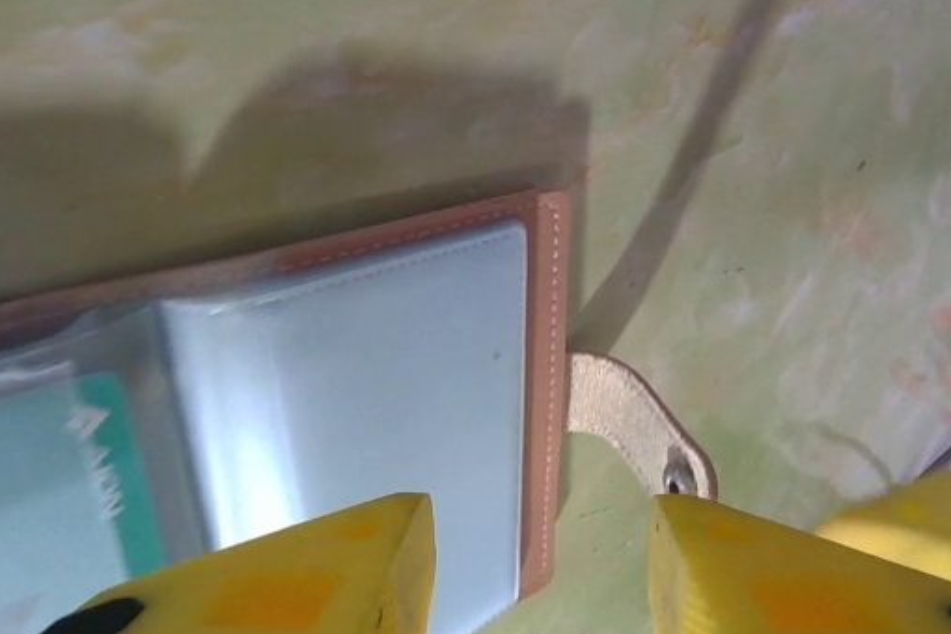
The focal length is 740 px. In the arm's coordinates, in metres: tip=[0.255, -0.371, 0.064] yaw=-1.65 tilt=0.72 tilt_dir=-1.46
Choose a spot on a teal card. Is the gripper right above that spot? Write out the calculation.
Teal card: pixel (28, 489)
Going straight down, the gripper lands at: (389, 365)
Offset right in the image ≈ -0.051 m
Offset up in the image ≈ 0.001 m
Image right, in the arm's axes = (cos(yaw), sin(yaw)) = (cos(-1.65), sin(-1.65)) = (-0.079, -0.997)
Image up, in the arm's axes = (-sin(yaw), cos(yaw)) = (0.997, -0.079)
Move = offset right * image right + offset up * image up = -0.051 * (-0.079, -0.997) + 0.001 * (0.997, -0.079) = (0.005, 0.051) m
Target = tip + move = (0.255, -0.371) + (0.005, 0.051) = (0.260, -0.320) m
Distance to move = sqrt(0.005^2 + 0.051^2) = 0.051 m
Lined up (within 0.02 m)? 0.051 >= 0.02, so no
